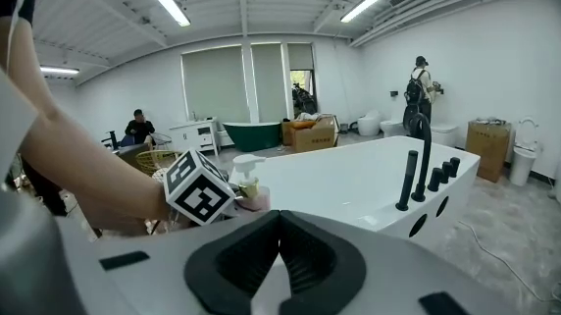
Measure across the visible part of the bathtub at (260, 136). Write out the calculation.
Physical size ~ 109.0 cm
Endpoints: (230, 137), (280, 136)
Apparent size = sqrt((280 - 230)**2 + (137 - 136)**2) = 50 px
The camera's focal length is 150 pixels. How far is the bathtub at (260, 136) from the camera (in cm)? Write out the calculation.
Distance = focal length * physical size / apparent size = 150 * 109.0 / 50 = 327.0 cm
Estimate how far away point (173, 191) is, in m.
0.153
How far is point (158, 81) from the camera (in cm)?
296.8
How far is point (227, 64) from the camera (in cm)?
328.2
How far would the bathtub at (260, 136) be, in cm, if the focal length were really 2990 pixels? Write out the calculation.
Distance = focal length * physical size / apparent size = 2990 * 109.0 / 50 = 6518.2 cm
